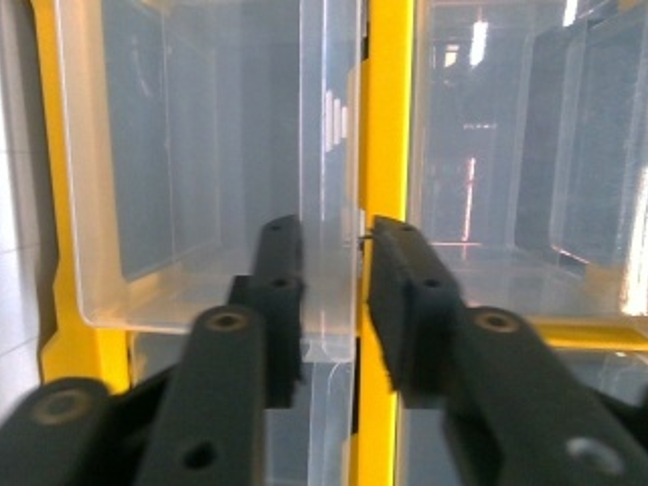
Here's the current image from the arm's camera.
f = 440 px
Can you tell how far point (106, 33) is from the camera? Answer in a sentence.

Point (106, 33) appears at a camera distance of 12.0 centimetres.

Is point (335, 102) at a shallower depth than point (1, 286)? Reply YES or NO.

YES

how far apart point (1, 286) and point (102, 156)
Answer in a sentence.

As the crow flies, point (1, 286) to point (102, 156) is 5.2 centimetres.

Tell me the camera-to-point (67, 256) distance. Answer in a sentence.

Point (67, 256) is at a depth of 13.6 centimetres.

